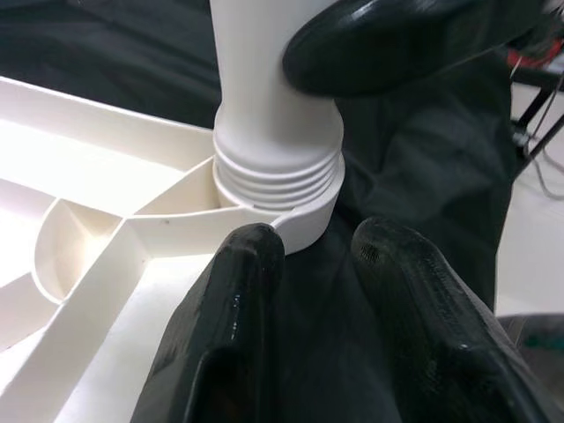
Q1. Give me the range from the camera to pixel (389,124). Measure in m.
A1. 0.234 m

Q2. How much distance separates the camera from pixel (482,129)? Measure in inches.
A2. 9.2 in

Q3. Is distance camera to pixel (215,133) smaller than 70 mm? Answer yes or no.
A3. no

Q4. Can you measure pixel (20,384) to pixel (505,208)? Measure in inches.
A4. 9.2 in

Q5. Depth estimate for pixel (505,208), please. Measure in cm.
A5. 20.4 cm

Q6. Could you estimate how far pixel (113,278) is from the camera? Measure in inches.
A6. 5.4 in

